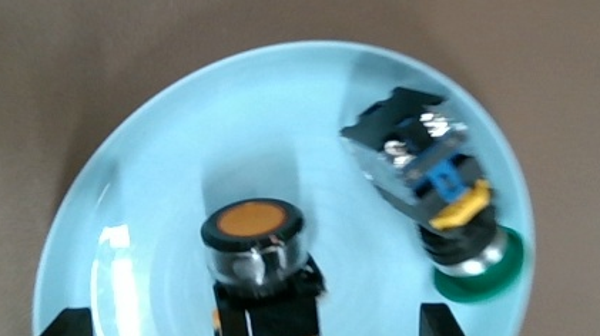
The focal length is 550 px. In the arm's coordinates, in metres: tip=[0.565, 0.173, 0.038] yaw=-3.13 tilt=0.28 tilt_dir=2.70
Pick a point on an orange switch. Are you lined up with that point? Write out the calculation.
Orange switch: pixel (257, 303)
Spot straight below the gripper: (251, 291)
Gap right in the image ≈ 0.002 m
Gap up in the image ≈ -0.005 m
Image right, in the arm's axes = (cos(yaw), sin(yaw)) = (cos(-3.13), sin(-3.13)) = (-1.000, -0.012)
Image up, in the arm's axes = (-sin(yaw), cos(yaw)) = (0.012, -1.000)
Move = gap right × image right + gap up × image up = 0.002 × (-1.000, -0.012) + (-0.005) × (0.012, -1.000) = (-0.002, 0.005) m
Target = tip + move = (0.565, 0.173) + (-0.002, 0.005) = (0.563, 0.178) m
Length of the move = √((-0.002)² + 0.005²) = 0.005 m
Lined up (within 0.02 m)? 0.005 < 0.02, so yes
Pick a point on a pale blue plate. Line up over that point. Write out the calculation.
Pale blue plate: pixel (120, 232)
Spot straight below the gripper: (251, 291)
Gap right in the image ≈ -0.041 m
Gap up in the image ≈ 0.014 m
Image right, in the arm's axes = (cos(yaw), sin(yaw)) = (cos(-3.13), sin(-3.13)) = (-1.000, -0.012)
Image up, in the arm's axes = (-sin(yaw), cos(yaw)) = (0.012, -1.000)
Move = gap right × image right + gap up × image up = -0.041 × (-1.000, -0.012) + 0.014 × (0.012, -1.000) = (0.041, -0.014) m
Target = tip + move = (0.565, 0.173) + (0.041, -0.014) = (0.606, 0.159) m
Length of the move = √(0.041² + (-0.014)²) = 0.043 m
Lined up to begin with (within 0.02 m)? 0.043 ≥ 0.02, so no
